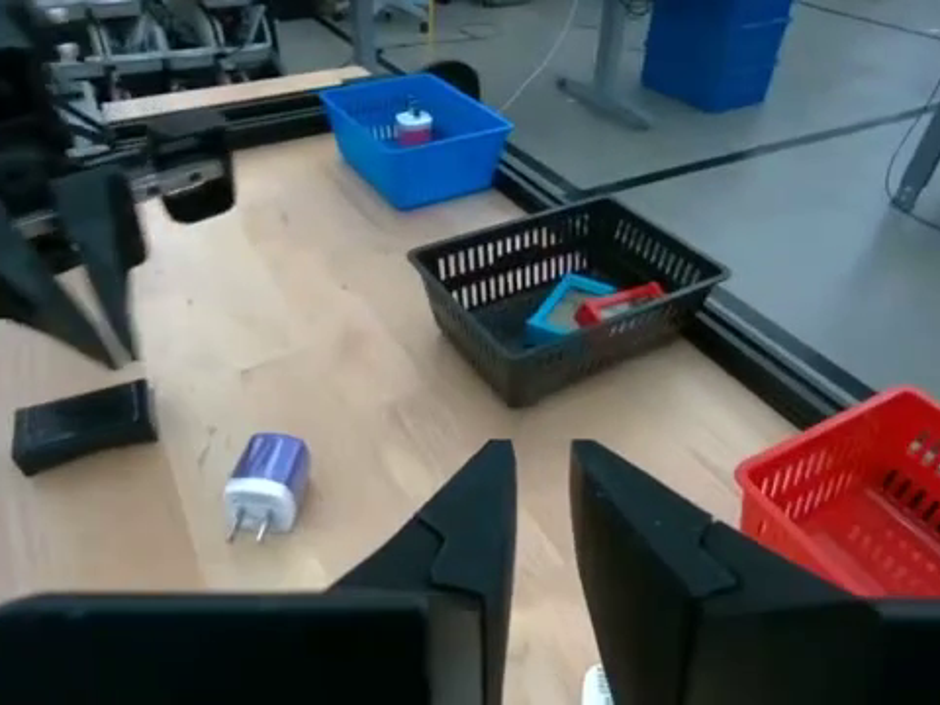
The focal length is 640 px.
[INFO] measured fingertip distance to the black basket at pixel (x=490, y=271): 30 centimeters
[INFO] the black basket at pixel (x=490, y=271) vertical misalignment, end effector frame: down by 3 centimeters
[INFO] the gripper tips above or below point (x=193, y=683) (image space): above
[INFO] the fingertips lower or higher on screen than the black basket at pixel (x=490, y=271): lower
